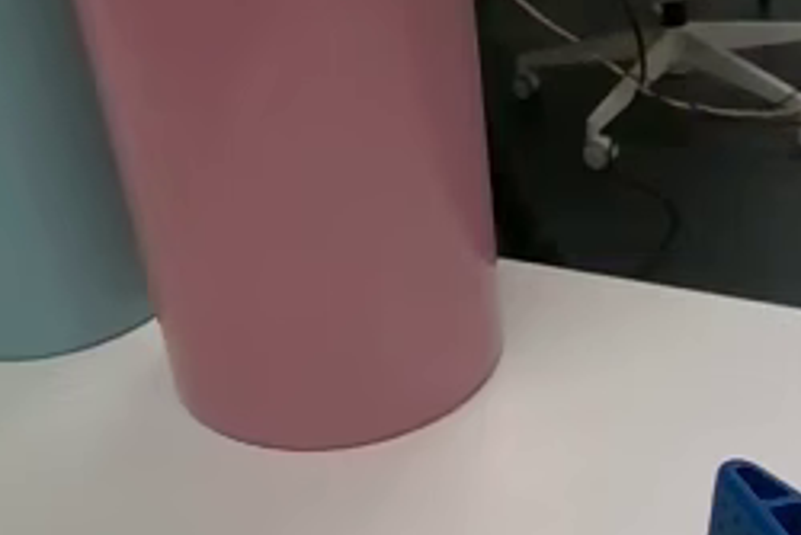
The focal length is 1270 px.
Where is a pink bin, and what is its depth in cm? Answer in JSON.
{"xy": [289, 78], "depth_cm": 43.7}
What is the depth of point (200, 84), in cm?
44.5
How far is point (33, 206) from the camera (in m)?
0.577
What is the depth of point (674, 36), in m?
2.610
